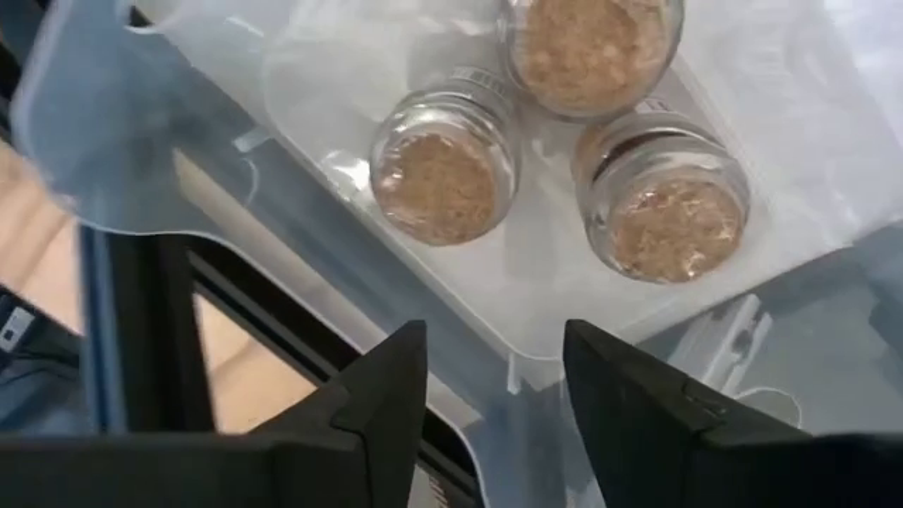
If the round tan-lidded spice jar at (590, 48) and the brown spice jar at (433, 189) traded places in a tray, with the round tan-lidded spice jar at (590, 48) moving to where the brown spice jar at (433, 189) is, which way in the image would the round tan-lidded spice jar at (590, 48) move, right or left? left
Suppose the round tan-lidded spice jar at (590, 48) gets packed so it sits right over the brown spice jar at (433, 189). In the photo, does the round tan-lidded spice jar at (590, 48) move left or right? left
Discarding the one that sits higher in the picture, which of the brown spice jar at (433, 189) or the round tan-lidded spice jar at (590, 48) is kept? the brown spice jar
